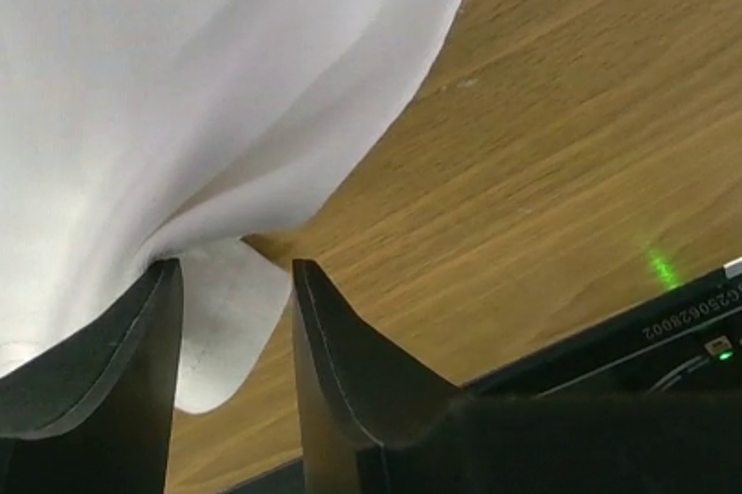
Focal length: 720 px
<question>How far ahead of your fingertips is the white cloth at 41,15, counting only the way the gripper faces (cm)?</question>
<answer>Around 2 cm.</answer>
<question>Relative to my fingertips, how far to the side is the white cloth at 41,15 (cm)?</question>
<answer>Left 3 cm.</answer>
